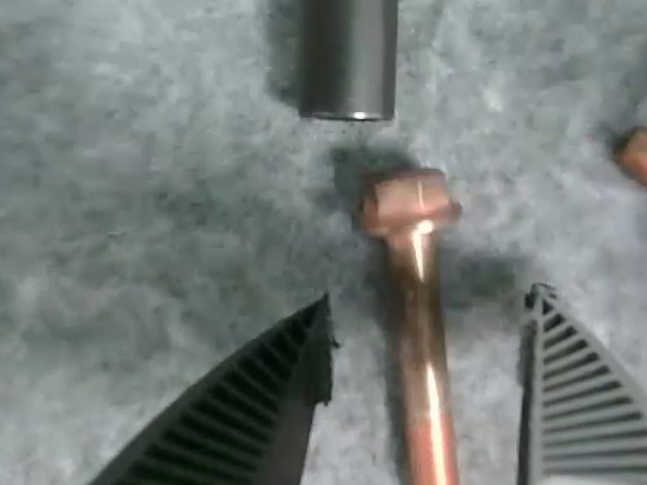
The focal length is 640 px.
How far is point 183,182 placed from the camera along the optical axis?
12.9 cm

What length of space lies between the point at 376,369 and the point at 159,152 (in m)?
0.061

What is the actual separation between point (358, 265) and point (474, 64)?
0.149ft

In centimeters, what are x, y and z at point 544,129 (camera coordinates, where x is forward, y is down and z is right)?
(12.0, -2.2, 4.3)

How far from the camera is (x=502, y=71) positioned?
4.72 inches

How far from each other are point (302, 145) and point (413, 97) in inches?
0.93

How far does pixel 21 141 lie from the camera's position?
132 millimetres

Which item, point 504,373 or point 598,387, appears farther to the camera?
point 504,373

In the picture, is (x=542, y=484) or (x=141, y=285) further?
(x=141, y=285)

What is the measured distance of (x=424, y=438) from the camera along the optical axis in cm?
12.5

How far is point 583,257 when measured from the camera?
12.2 cm

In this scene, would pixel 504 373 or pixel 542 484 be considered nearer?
pixel 542 484

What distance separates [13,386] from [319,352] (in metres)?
0.066

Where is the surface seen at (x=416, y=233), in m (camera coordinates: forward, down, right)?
(0.118, -0.002, 0.017)

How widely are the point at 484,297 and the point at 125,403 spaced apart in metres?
0.077

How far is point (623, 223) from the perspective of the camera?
120mm

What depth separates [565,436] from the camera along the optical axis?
0.276ft

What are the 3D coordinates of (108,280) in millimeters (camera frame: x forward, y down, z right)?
(133, 8, -43)

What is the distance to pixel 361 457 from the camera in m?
0.133

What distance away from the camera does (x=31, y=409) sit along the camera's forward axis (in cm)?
13.9
